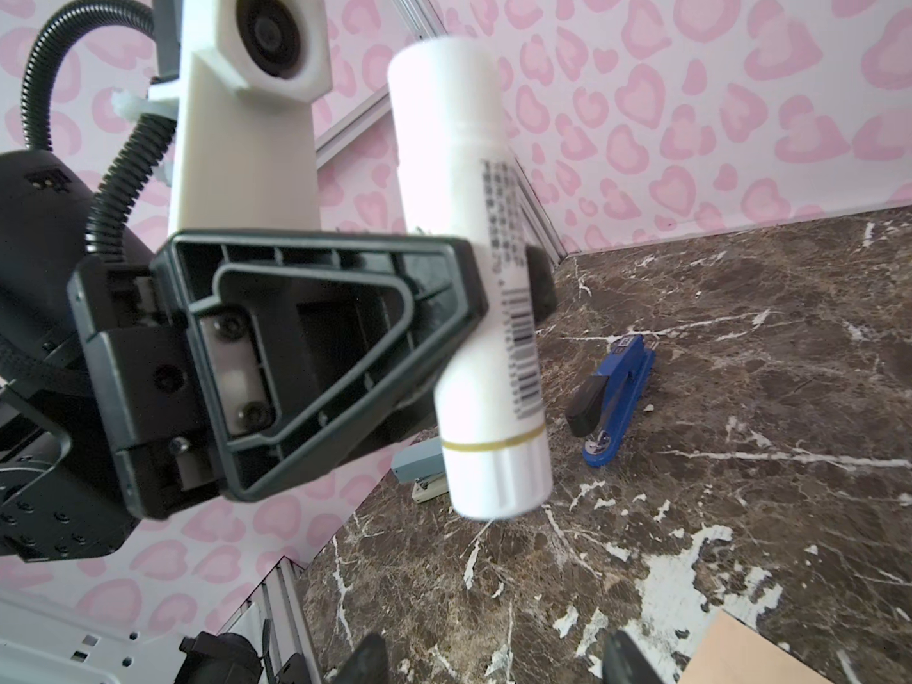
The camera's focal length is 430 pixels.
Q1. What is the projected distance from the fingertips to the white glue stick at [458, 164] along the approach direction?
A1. 2.9 centimetres

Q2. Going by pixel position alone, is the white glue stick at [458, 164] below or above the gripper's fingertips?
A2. above

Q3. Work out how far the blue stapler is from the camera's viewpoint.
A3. 42.6 centimetres

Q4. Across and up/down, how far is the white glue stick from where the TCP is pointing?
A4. left 0.5 centimetres and up 8.4 centimetres

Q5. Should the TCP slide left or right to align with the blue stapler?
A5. right

